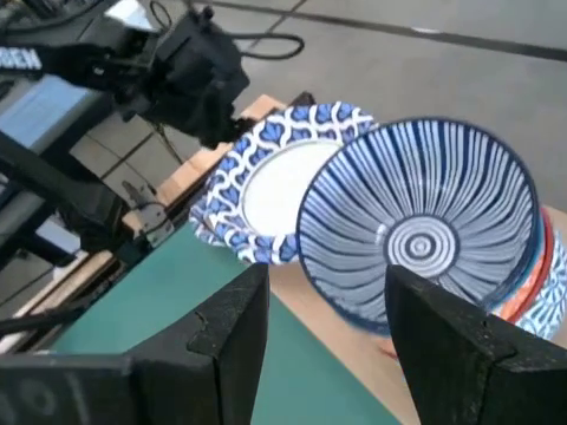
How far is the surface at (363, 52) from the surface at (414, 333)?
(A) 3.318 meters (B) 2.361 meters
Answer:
(B) 2.361 meters
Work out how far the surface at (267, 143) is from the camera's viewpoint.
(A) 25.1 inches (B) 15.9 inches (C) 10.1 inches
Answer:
(B) 15.9 inches
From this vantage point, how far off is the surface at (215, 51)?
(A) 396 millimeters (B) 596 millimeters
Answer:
(A) 396 millimeters
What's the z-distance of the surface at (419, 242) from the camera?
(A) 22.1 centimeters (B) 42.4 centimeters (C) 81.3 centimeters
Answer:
(A) 22.1 centimeters
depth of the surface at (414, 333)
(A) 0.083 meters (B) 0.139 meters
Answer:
(A) 0.083 meters
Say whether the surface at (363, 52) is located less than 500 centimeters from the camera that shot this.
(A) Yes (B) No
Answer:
(A) Yes
